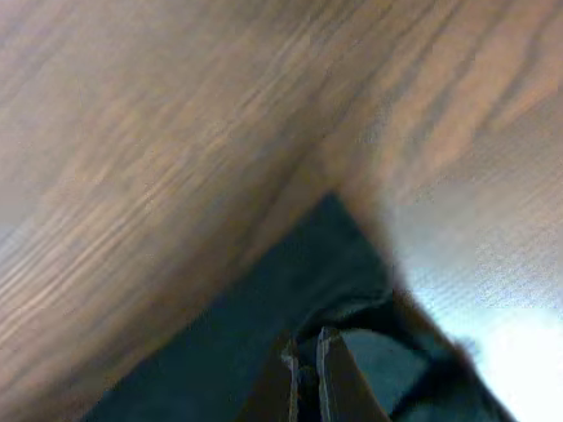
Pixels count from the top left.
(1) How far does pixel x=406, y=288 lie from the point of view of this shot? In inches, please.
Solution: 8.5 in
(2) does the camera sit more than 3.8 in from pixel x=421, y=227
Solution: Yes
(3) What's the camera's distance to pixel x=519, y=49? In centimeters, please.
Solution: 18.2 cm
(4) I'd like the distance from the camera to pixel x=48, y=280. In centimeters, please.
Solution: 28.5 cm
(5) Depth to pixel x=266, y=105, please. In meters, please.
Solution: 0.221 m
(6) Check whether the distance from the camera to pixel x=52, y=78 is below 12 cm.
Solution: No
